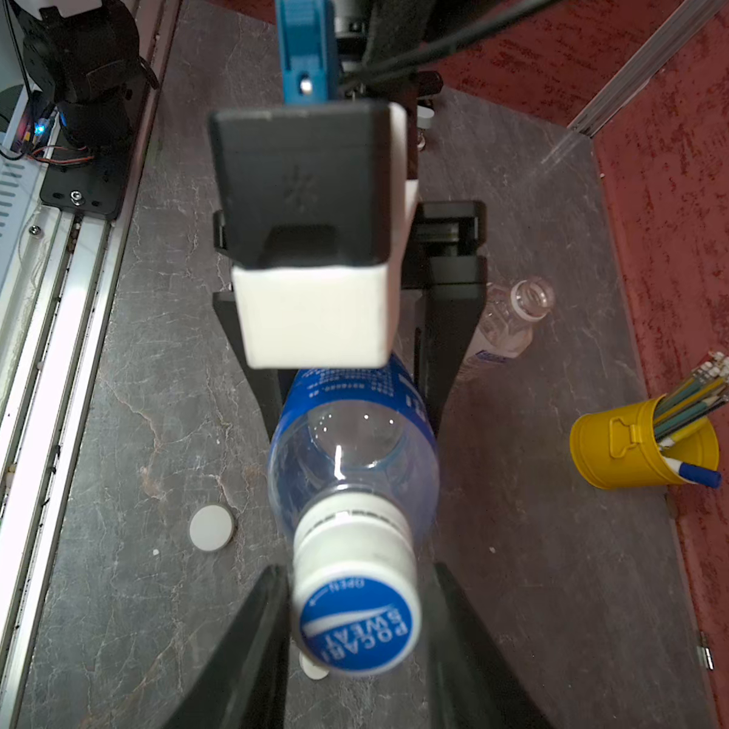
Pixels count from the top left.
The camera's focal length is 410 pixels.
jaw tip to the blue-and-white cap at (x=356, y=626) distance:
1.1 centimetres
